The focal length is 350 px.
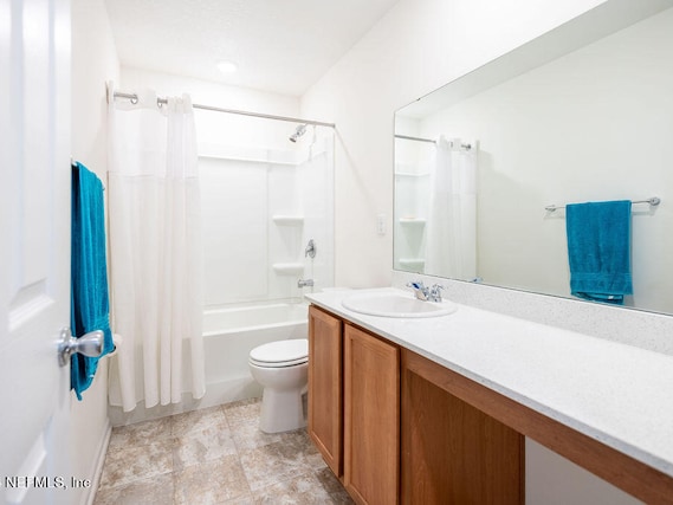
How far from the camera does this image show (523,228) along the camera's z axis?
1365 millimetres

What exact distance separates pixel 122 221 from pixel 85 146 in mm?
585

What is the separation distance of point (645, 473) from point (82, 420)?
1.82 metres

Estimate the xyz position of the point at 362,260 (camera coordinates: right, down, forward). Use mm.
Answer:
(179, 57, 2402)

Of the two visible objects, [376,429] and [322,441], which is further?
[322,441]

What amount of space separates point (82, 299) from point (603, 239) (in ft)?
5.39

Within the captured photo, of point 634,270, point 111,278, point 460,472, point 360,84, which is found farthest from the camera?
point 360,84

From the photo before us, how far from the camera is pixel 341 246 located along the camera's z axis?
268 cm

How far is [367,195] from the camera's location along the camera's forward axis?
2326 mm

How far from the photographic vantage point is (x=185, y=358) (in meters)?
2.30

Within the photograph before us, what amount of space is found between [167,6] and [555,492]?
9.88 feet

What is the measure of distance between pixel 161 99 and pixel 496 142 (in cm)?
198

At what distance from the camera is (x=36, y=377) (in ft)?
1.70

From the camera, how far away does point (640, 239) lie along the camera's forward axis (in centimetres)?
103

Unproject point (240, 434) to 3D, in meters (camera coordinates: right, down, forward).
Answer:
(-0.57, 1.09, 2.07)

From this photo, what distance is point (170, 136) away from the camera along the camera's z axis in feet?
7.21

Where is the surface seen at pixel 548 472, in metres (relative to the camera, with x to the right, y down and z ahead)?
(0.77, 0.80, 1.27)

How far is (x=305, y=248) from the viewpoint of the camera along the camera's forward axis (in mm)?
3283

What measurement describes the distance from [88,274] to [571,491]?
69.1 inches

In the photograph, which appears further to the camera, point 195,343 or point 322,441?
point 195,343

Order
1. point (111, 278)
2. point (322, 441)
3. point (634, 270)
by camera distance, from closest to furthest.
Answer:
point (634, 270) < point (322, 441) < point (111, 278)

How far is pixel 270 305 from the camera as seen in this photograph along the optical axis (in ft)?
10.9

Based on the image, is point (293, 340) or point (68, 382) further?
point (293, 340)
